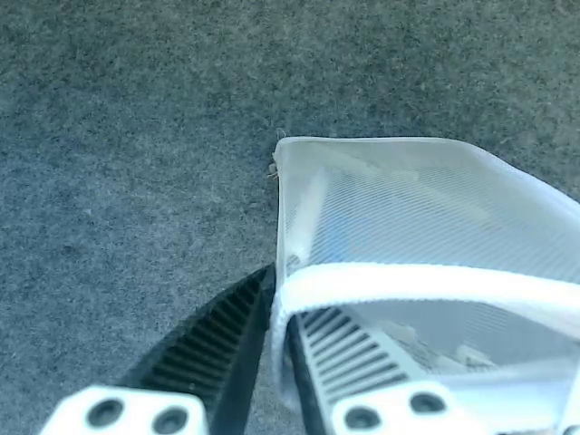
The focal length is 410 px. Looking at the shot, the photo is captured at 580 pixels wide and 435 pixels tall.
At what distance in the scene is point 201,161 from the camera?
0.276m

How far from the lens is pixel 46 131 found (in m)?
0.272

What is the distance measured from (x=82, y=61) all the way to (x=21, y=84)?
1.70 inches

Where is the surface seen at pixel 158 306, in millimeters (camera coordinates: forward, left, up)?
(269, 87, -57)

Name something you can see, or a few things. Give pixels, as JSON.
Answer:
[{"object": "pouch", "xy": [407, 227]}]

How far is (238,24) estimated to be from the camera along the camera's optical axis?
283 millimetres

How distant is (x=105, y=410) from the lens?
7.5cm

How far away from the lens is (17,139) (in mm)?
270

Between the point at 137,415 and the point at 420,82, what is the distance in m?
0.276

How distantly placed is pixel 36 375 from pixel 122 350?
0.182 feet

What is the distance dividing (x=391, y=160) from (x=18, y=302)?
25.7 cm

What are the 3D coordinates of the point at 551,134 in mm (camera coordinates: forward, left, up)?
(288, -182, 59)

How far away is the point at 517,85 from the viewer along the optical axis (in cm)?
28.9

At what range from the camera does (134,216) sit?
0.271 meters

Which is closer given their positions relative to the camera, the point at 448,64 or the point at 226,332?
the point at 226,332

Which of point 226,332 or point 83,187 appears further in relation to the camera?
point 83,187

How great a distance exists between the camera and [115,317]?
0.874 ft
